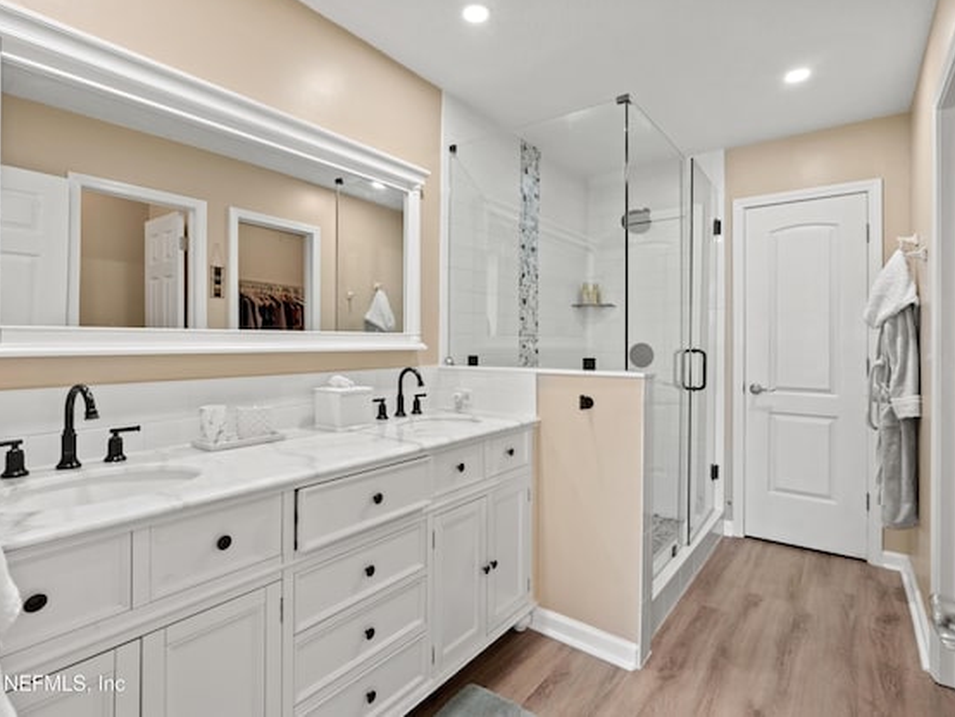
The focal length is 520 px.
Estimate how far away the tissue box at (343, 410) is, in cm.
205.3
